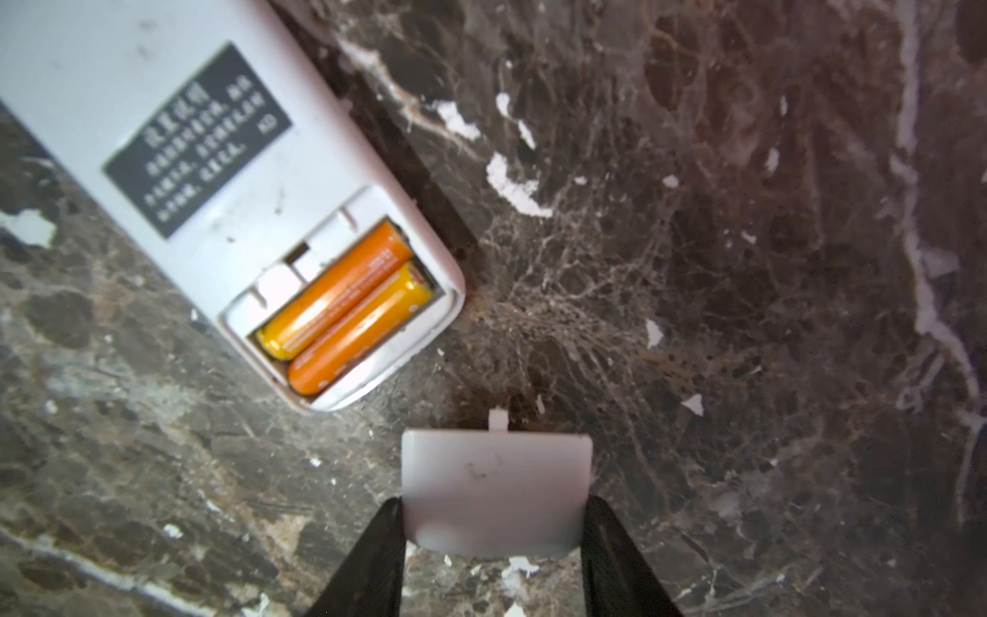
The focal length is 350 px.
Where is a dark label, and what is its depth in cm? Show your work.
Pixel: (221, 119)
Edges: (131, 201), (261, 82)
Apparent size = √((261 - 131)² + (201 - 82)²) = 176 px
Real size ≈ 3.6 cm
Distance from the camera = focal length × real size / apparent size = 350 × 3.6 / 176 = 7.2 cm
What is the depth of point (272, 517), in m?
0.11
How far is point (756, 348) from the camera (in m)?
0.11
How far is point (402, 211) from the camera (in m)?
0.08
